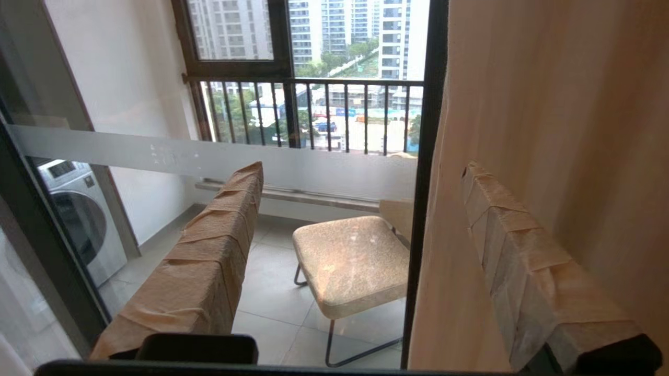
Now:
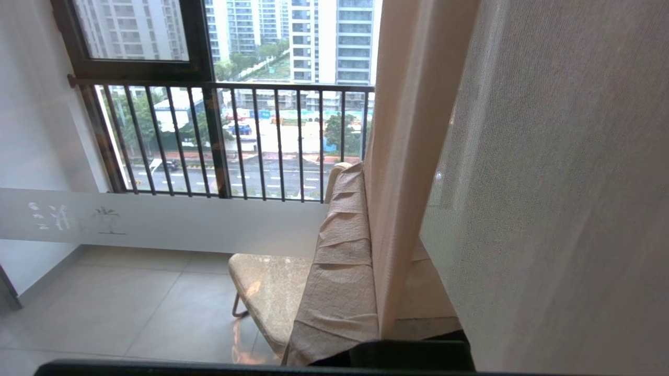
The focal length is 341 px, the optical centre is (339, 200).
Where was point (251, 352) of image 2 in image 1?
[305, 314]
